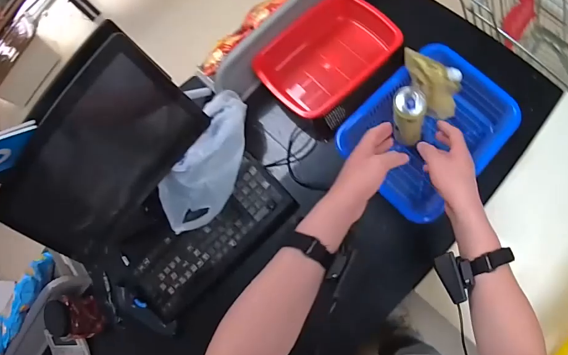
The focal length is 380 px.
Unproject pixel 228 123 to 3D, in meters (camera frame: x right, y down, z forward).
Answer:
(-0.114, -0.110, 0.767)

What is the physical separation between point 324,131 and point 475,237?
480 millimetres

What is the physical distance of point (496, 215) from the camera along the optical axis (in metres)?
0.614

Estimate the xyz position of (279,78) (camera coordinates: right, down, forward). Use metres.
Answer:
(-0.013, -0.228, 0.857)

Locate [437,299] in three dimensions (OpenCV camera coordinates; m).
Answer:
(0.278, 0.227, 0.634)

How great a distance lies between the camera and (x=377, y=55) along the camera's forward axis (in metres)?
0.768

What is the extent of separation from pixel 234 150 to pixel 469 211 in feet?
1.532

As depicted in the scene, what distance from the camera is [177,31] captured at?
6.325ft

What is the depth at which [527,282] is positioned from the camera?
22.92 inches

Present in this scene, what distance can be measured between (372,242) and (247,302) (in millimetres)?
395

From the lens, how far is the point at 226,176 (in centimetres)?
76.2

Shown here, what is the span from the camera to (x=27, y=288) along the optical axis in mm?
692

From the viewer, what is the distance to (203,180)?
2.567 feet

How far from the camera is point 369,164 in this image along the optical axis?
1.593 feet

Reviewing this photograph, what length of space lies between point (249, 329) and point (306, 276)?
3.73 inches

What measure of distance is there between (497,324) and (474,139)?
1.397 ft

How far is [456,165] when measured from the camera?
1.647ft
